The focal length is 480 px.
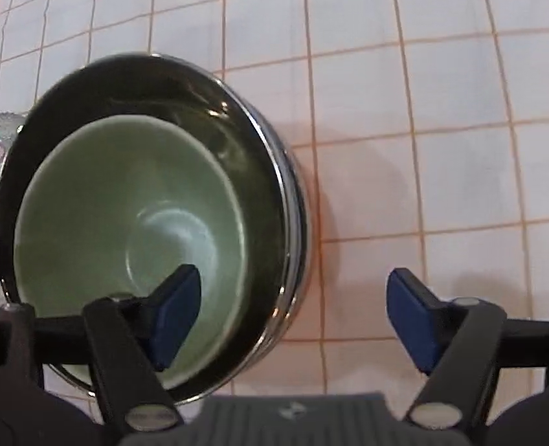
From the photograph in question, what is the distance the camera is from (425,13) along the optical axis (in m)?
0.23

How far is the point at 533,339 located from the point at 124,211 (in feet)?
0.42

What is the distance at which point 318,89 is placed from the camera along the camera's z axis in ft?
0.81

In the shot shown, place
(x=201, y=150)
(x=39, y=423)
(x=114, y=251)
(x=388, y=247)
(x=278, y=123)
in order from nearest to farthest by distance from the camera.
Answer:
(x=39, y=423) < (x=201, y=150) < (x=114, y=251) < (x=388, y=247) < (x=278, y=123)

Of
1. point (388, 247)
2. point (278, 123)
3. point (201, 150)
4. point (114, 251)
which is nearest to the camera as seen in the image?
point (201, 150)

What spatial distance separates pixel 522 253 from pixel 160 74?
0.18 meters

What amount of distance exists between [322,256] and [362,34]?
11.8 centimetres

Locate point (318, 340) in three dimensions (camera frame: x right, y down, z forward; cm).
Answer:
(2.1, 5.8, 23.7)

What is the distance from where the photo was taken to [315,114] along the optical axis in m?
0.25

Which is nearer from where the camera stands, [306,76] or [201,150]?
[201,150]

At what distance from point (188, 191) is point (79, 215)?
39 millimetres

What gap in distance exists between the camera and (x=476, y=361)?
0.236ft

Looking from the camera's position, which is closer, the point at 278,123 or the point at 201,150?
the point at 201,150

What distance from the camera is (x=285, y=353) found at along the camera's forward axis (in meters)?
0.24

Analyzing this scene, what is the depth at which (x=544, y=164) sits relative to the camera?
208mm

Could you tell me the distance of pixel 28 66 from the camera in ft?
1.03

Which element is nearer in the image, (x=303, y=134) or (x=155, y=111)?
(x=155, y=111)

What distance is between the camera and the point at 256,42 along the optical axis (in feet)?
0.85

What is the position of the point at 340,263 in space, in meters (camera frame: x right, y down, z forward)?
(0.032, 0.020, 0.236)

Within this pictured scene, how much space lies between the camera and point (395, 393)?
22.3 centimetres

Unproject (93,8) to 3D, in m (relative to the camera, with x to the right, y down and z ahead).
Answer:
(-0.129, -0.146, 0.299)

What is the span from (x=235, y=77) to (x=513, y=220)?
0.17 m

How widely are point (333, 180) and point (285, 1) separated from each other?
10.7 cm
